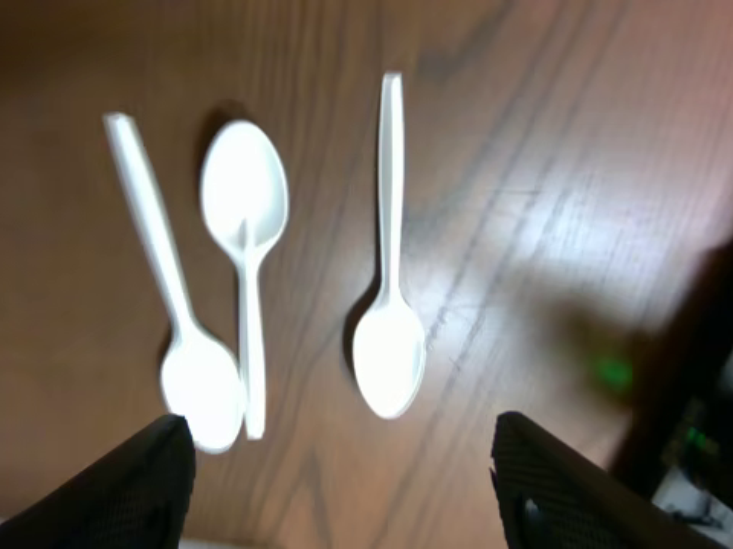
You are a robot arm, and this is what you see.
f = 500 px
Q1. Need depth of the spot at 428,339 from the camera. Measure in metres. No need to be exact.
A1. 0.27 m

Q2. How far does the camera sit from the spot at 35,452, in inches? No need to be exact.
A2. 10 in

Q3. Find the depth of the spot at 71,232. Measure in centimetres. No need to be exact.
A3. 22 cm

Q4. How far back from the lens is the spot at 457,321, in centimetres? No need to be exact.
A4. 27 cm

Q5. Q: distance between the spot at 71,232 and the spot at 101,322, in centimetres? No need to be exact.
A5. 5 cm

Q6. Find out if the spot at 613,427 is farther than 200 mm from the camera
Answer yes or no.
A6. yes

